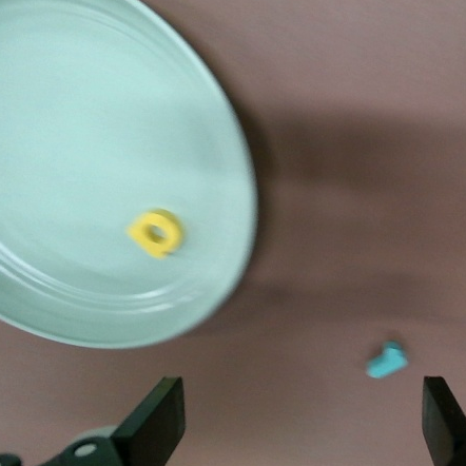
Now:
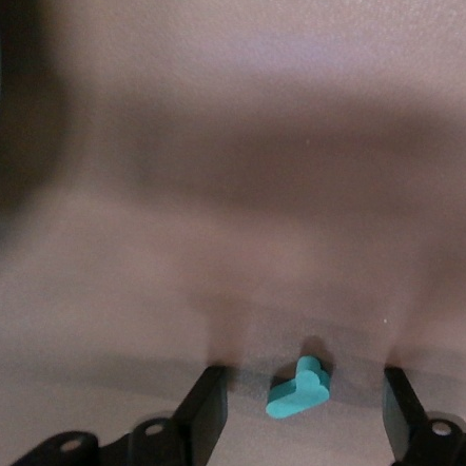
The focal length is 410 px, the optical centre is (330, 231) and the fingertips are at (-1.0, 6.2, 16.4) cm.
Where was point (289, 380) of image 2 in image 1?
[379, 354]
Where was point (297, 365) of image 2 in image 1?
[383, 346]
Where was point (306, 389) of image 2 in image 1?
[391, 360]
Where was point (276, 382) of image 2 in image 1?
[370, 356]
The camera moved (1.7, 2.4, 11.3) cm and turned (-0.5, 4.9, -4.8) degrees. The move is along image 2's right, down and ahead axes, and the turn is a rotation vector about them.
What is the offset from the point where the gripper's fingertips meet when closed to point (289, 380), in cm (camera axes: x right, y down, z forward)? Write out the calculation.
Same point in image 1: (379, 354)
Lens distortion: small
With the camera's turn undone = (379, 354) rotated by (0.5, -4.9, 4.8) degrees = (333, 352)
Disparity in x = 333 - 289 = 44 px
Pixels from centre = 333 - 330 = 3 px
Depth = (focal length * move right - pixels from centre * move ahead) / disparity = (410 * 1.7 - 3 * 11.3) / 44 = (697 - 33.9) / 44 = 663.1 / 44 = 15.1 cm
Right of the camera = (x - centre x) * depth / focal length = (289 - 330) * 15.1 / 410 = -1.5 cm
Down from the camera = (y - centre y) * depth / focal length = (380 - 231) * 15.1 / 410 = 5.5 cm
From the fingertips = (right, down, depth) - fingertips = (-1.5, 5.5, 15.1) - (-1.0, 6.2, 16.4) = (-0.5, -0.7, -1.3) cm
Between the fingers? yes
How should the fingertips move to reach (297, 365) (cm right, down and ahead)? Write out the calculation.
Same point in image 1: (383, 346)
Lens distortion: small
With the camera's turn undone = (383, 346) rotated by (0.5, -4.9, 4.8) degrees = (338, 344)
Disparity in x = 338 - 297 = 41 px
Pixels from centre = 338 - 330 = 8 px
Depth = (focal length * move right - pixels from centre * move ahead) / disparity = (410 * 1.7 - 8 * 11.3) / 41 = (697 - 90.4) / 41 = 606.6 / 41 = 14.8 cm
Right of the camera = (x - centre x) * depth / focal length = (297 - 330) * 14.8 / 410 = -1.2 cm
Down from the camera = (y - centre y) * depth / focal length = (365 - 231) * 14.8 / 410 = 4.8 cm
From the fingertips = (right, down, depth) - fingertips = (-1.2, 4.8, 14.8) - (-1.0, 6.2, 16.4) = (-0.2, -1.4, -1.6) cm
Between the fingers? maybe
